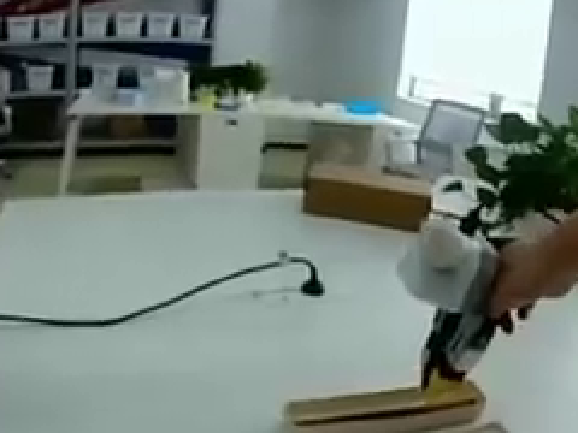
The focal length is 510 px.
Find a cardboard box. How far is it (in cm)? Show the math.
Position in the image: (338, 193)
Opposite edges: (307, 186), (430, 207)
Size in pixels = √((430 - 307)² + (207 - 186)²) = 125 px
True size ≈ 29.8 cm
Depth = focal length · true size / size in pixels = 510 · 29.8 / 125 = 121.6 cm
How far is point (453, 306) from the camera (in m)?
0.438
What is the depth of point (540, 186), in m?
1.062
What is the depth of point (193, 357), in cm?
62.6
